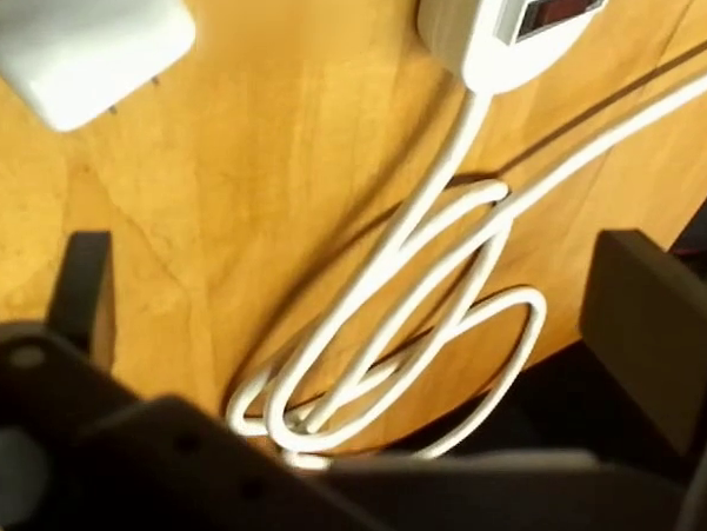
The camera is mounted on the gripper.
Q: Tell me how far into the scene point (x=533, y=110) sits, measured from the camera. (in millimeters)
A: approximately 376 millimeters
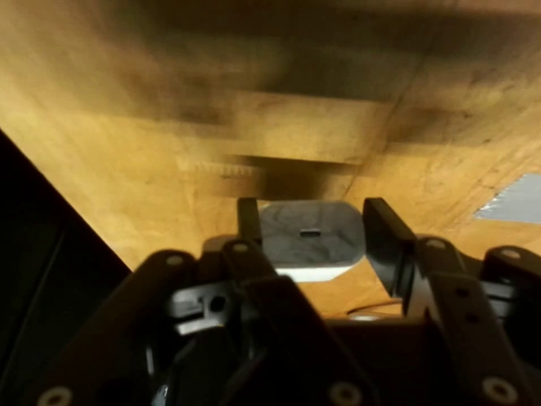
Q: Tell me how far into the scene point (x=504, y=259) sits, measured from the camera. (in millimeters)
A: approximately 120 millimeters
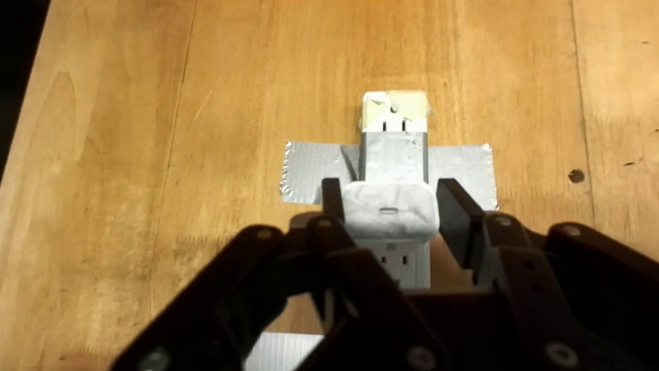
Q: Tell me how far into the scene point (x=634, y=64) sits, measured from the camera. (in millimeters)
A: approximately 274 millimeters
